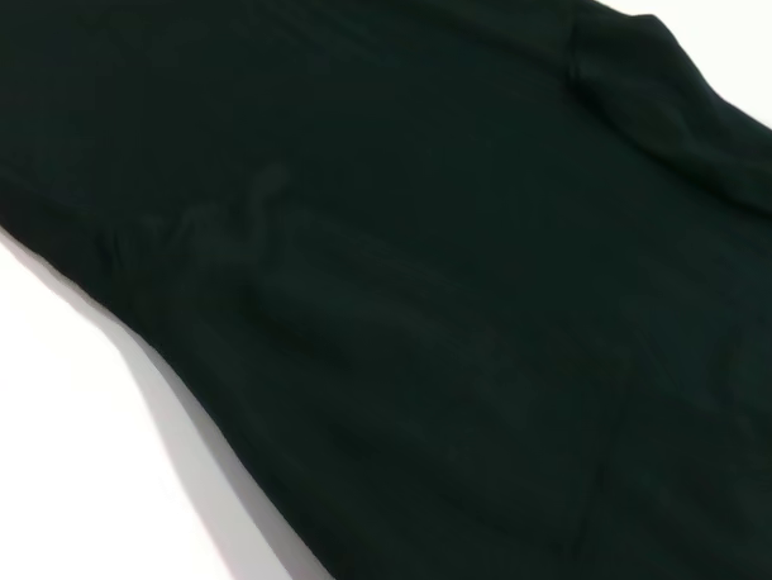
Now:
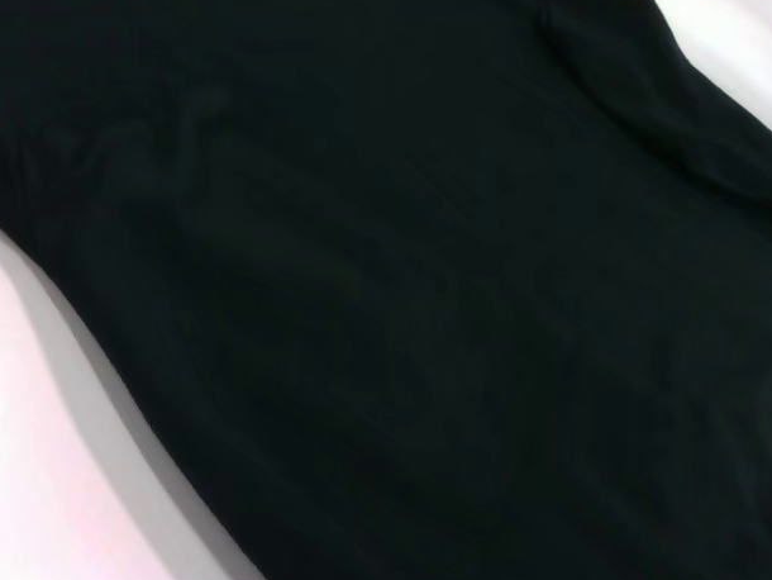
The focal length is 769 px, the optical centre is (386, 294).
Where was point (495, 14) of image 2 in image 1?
[526, 73]
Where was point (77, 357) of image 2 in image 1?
[177, 410]
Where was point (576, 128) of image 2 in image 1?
[614, 169]
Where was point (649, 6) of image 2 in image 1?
[674, 50]
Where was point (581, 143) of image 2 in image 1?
[620, 182]
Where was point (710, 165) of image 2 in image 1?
[751, 191]
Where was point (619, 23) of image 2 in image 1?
[646, 68]
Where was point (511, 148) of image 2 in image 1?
[553, 193]
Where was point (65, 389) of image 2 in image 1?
[169, 438]
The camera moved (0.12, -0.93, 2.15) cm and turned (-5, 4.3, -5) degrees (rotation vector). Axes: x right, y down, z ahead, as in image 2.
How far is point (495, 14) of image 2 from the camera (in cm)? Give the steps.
Same point in image 1: (526, 73)
Lens distortion: small
Without the rotation = (526, 73) rotated by (5, -4.3, 5) degrees = (492, 12)
Disparity in x = 492 − 495 = -3 px, too small to triangulate
Depth ≈ 46.0 cm
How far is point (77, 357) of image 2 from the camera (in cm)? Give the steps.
Same point in image 1: (177, 410)
Lens distortion: small
Without the rotation = (177, 410) rotated by (5, -4.3, 5) degrees = (109, 323)
Disparity in y = 323 − 357 = -34 px
Pixels from centre = 323 − 294 = 29 px
Depth = (focal length × move down − pixels from centre × move ahead) ÷ disparity = (769 × (-0.93) − 29 × 2.15) ÷ (-34) = (-715.17 − 62.35) ÷ (-34) = -777.52 ÷ (-34) = 22.9 cm
